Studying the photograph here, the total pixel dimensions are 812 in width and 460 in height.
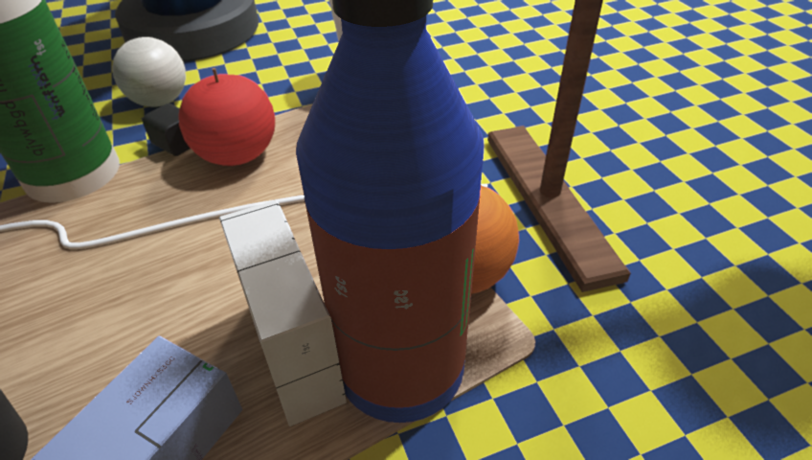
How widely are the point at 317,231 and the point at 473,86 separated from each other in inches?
13.53

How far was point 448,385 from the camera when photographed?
0.276m

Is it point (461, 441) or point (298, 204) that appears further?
point (298, 204)

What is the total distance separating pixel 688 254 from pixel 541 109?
0.595 ft

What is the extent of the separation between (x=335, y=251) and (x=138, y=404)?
0.408 ft

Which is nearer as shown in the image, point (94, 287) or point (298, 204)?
point (94, 287)

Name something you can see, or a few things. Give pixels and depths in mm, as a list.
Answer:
- box [285,311]: 241 mm
- plug [166,129]: 424 mm

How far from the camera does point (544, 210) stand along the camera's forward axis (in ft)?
1.234

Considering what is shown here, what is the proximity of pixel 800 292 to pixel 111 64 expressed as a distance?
1.963ft

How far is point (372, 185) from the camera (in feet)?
0.589

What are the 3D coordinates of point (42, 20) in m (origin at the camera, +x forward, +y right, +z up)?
(0.346, -0.220, 0.127)

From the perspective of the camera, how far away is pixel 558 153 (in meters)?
0.360

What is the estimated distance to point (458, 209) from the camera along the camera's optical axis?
0.641 feet

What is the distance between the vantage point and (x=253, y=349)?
314 millimetres

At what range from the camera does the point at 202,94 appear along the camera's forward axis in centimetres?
39.2

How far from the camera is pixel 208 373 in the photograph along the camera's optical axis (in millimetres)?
263

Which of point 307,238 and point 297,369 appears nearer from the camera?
point 297,369

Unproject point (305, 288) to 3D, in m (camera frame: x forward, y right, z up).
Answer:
(0.249, -0.044, -0.026)
